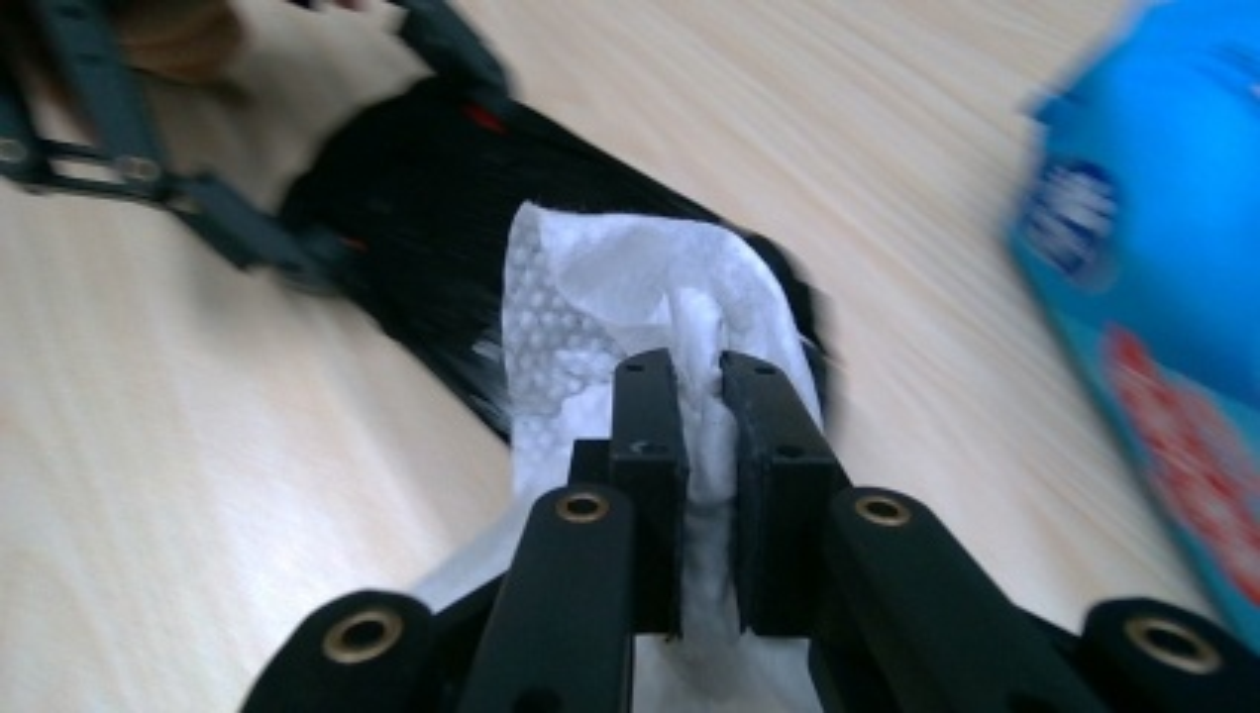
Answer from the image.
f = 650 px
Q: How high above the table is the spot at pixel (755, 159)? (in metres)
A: It's 0.000 m up.
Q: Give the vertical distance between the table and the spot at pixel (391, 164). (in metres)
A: Its height is 0.017 m.
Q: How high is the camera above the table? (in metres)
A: It's 0.141 m up.
